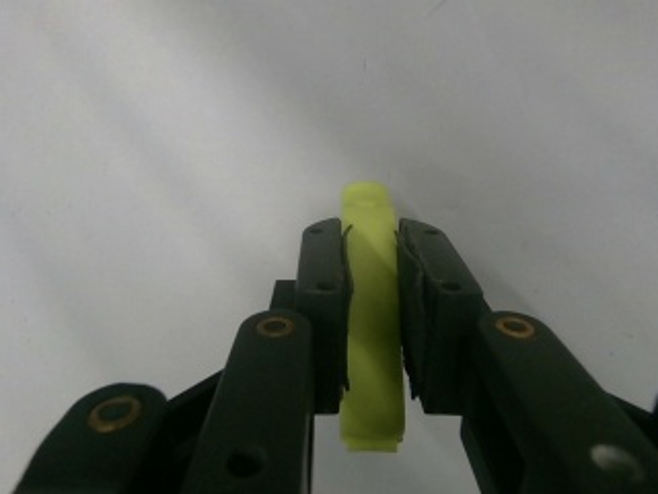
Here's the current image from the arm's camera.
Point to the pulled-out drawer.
I can't find the pulled-out drawer in this picture.
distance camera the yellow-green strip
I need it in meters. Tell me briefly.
The camera is separated from the yellow-green strip by 0.090 metres.
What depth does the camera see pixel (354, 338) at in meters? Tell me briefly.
Along the camera's viewing axis, pixel (354, 338) is 0.089 metres out.
